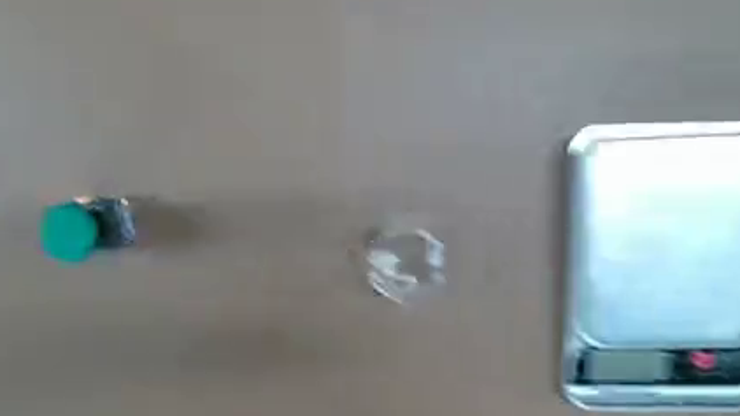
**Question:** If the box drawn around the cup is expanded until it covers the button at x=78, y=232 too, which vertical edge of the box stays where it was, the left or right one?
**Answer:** right

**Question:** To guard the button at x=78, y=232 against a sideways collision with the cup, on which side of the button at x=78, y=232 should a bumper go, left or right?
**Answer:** right

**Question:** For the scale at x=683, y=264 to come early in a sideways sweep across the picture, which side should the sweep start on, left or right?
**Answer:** right

